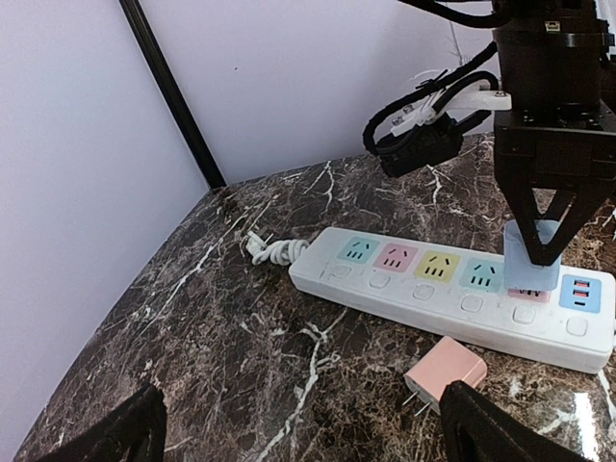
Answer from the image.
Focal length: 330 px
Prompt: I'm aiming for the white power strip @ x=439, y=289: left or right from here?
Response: Confirmed: right.

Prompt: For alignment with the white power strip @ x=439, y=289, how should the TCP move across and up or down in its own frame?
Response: You'd move 4.2 inches right and 2.1 inches down.

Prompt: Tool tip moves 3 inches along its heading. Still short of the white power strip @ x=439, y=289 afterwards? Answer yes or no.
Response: yes

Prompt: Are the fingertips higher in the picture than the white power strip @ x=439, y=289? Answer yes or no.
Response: No.

